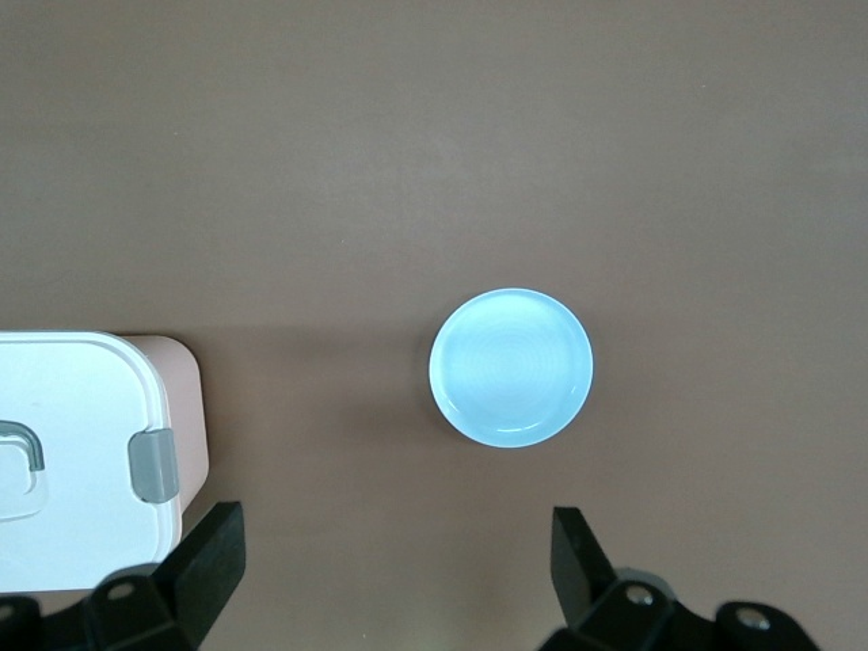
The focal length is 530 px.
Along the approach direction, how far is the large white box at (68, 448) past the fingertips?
About 11.2 in.
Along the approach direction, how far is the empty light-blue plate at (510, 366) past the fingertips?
About 17.2 in.
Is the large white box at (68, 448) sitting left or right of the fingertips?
Left.
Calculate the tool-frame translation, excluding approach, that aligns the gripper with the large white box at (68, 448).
Left 12.1 in, then down 3.1 in.
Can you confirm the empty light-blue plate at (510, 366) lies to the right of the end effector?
Yes.
